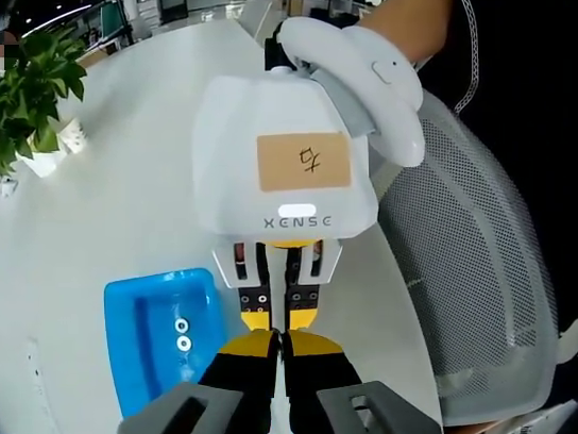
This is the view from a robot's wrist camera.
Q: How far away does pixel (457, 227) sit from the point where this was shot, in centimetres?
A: 21.8 cm
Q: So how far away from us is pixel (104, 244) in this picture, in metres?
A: 0.234 m
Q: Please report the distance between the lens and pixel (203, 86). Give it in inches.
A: 17.2 in
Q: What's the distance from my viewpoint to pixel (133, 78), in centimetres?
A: 50.3 cm
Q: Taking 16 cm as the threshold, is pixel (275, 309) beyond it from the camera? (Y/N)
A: Y
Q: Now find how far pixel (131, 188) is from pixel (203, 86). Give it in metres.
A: 0.308 m
